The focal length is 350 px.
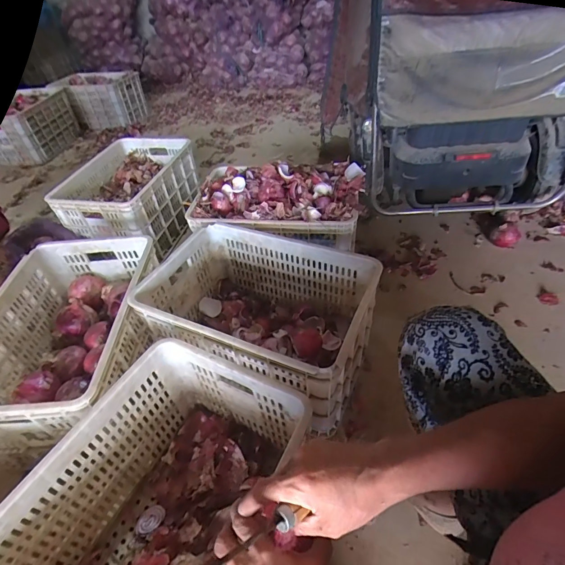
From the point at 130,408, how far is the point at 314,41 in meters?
2.56

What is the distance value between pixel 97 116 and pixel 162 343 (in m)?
2.14

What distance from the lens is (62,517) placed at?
2.034 feet

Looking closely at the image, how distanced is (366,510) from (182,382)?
22.95 inches

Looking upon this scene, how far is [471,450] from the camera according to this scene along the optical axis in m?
0.33

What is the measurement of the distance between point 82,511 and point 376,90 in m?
1.16

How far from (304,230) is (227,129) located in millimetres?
1498

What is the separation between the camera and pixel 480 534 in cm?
42.0

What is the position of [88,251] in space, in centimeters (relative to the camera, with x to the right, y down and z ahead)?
(-55.7, -8.8, 101.0)

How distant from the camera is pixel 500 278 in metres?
1.14

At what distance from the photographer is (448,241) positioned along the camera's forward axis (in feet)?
4.21

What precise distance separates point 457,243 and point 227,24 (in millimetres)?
2163

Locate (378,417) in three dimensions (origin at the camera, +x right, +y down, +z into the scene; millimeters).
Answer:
(234, 330, 859)

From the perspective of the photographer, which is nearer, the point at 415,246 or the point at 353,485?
the point at 353,485

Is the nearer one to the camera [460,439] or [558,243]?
[460,439]

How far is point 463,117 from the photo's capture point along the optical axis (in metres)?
0.99

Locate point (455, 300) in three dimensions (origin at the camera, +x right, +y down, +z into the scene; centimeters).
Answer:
(55.5, 5.8, 113.0)

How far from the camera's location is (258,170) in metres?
1.18

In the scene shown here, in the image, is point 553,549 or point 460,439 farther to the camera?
point 460,439

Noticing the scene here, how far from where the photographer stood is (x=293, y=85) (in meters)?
2.60

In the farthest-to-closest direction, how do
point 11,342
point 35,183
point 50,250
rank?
point 35,183 → point 50,250 → point 11,342

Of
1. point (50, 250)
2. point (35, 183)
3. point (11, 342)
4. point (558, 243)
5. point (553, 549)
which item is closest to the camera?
point (553, 549)

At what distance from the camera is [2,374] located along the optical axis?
0.85m
